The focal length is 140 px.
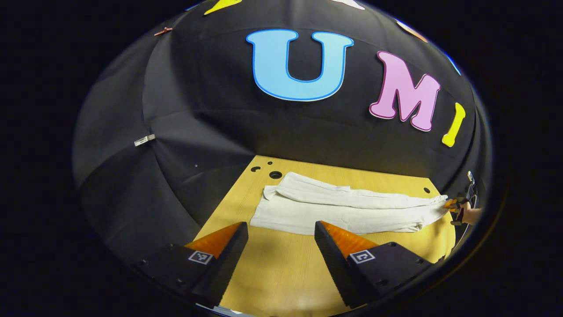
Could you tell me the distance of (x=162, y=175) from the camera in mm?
492

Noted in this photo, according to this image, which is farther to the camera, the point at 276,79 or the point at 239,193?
the point at 239,193

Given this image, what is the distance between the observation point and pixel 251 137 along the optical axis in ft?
1.953

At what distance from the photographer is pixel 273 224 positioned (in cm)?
37.9

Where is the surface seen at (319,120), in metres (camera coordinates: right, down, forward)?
(0.137, -0.169, 0.476)

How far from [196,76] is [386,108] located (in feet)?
2.420

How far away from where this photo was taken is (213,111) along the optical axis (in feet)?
1.655

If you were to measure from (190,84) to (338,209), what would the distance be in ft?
2.570

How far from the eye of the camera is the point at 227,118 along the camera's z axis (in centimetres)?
53.1

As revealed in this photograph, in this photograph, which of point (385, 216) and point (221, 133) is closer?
point (385, 216)

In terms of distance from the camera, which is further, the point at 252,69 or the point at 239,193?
the point at 239,193

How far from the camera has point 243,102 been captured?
46.9 cm

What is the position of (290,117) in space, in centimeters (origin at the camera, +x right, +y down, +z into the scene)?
(3.4, -18.2, 49.0)

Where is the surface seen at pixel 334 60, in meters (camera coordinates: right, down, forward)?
(0.166, -0.359, 0.310)

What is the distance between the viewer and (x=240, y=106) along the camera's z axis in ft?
1.581

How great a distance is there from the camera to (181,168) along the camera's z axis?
55.5 centimetres

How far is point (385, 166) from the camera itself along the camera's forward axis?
557mm

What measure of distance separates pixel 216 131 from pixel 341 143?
0.545 m

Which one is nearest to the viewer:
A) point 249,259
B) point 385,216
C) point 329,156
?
point 249,259

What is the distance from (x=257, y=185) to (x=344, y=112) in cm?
44.5

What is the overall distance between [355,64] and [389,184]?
1.960ft

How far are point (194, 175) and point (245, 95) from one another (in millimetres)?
494

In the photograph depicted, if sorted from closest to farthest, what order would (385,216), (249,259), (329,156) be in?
(249,259) < (385,216) < (329,156)
